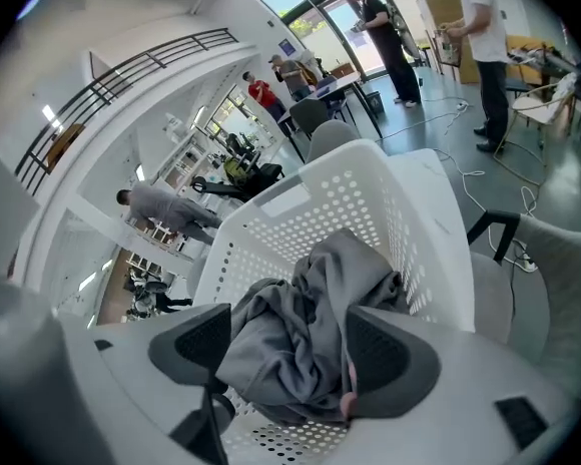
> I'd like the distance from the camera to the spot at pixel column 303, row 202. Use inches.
8.2 inches.
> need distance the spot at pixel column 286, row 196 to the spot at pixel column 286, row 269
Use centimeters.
18.7 centimeters.
